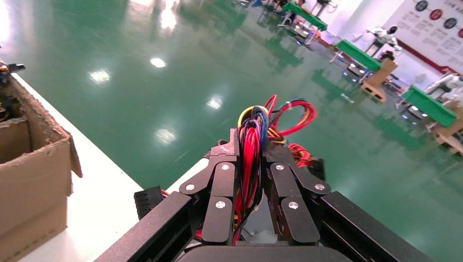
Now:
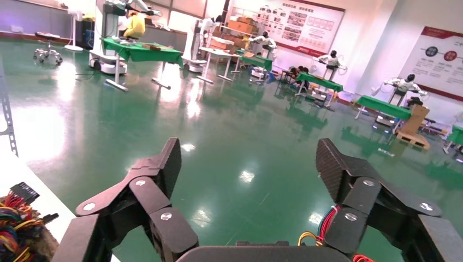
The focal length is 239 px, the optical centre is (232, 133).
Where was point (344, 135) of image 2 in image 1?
[315, 77]
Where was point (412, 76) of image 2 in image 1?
[395, 28]
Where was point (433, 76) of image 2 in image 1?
[413, 33]
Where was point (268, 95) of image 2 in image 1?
[250, 20]
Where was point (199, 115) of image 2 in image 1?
[173, 26]
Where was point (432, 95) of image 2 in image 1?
[404, 52]
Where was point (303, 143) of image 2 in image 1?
[275, 75]
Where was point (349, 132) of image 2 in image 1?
[320, 75]
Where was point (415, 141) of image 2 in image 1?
[375, 93]
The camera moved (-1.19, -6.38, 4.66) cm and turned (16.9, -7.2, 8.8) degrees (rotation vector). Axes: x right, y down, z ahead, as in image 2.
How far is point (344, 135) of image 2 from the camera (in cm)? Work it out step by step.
In image 1: (315, 77)
Lens distortion: small
Without the rotation = (315, 77) rotated by (-16.9, 7.2, -8.8) degrees = (343, 133)
Shift in y = 133 - 135 = -2 px, too small to triangulate
Estimated depth ≈ 387.0 cm
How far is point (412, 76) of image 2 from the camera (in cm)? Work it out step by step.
In image 1: (395, 28)
Lens distortion: small
Without the rotation = (395, 28) rotated by (-16.9, 7.2, -8.8) degrees = (411, 74)
Shift in y = 74 - 76 = -2 px, too small to triangulate
Estimated depth ≈ 539.6 cm
